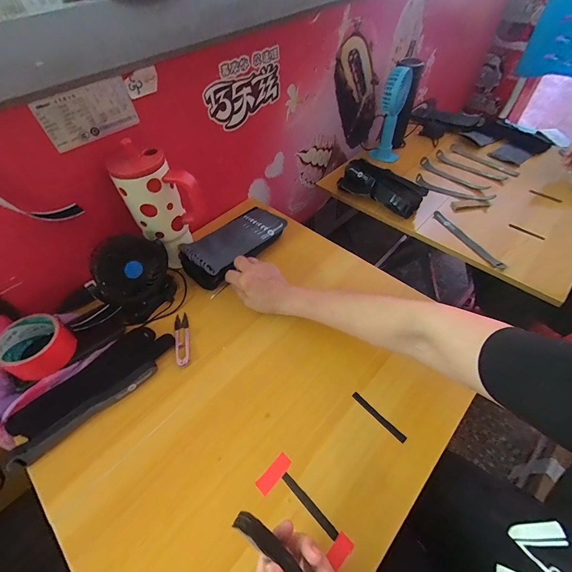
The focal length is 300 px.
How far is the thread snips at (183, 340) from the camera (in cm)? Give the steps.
Edge pixels: (180, 315), (183, 368)
True size ≈ 8.6 cm
Apparent size = sqrt((183 - 180)^2 + (368 - 315)^2) = 53 px
Depth = focal length * true size / apparent size = 300 * 8.6 / 53 = 48.7 cm
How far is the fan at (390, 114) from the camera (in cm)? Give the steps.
Edge pixels: (405, 66), (382, 162)
True size ≈ 26.0 cm
Apparent size = sqrt((405 - 382)^2 + (162 - 66)^2) = 99 px
Depth = focal length * true size / apparent size = 300 * 26.0 / 99 = 78.8 cm
